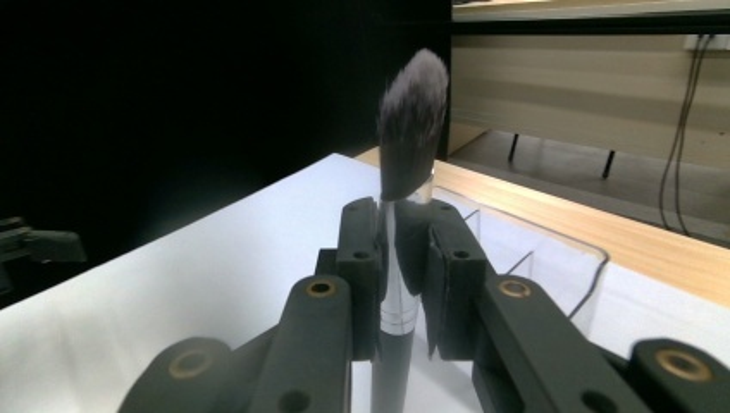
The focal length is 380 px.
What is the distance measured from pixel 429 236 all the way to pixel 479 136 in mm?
2184

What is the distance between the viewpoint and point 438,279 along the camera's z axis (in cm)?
7.6

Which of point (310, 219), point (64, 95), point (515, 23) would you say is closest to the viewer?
point (310, 219)

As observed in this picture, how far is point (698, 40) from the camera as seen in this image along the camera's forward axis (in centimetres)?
100.6

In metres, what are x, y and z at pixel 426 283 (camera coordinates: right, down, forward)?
(0.014, 0.018, 0.085)

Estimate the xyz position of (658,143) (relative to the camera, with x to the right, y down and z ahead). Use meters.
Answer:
(0.939, -0.198, 1.184)

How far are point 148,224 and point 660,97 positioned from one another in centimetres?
143.4

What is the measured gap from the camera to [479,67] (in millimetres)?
1498

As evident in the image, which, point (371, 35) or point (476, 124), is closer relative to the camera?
point (371, 35)

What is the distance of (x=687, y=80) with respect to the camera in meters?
1.06

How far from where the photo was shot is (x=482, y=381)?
0.07 m

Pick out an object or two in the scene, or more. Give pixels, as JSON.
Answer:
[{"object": "clear box", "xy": [553, 258]}]

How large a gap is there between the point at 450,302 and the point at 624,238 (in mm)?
384

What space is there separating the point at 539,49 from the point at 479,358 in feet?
4.88

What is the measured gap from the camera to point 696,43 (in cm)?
101.3

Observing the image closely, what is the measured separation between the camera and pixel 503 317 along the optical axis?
61 millimetres

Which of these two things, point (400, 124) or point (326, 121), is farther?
point (326, 121)

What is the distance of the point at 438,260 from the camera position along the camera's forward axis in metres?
0.08
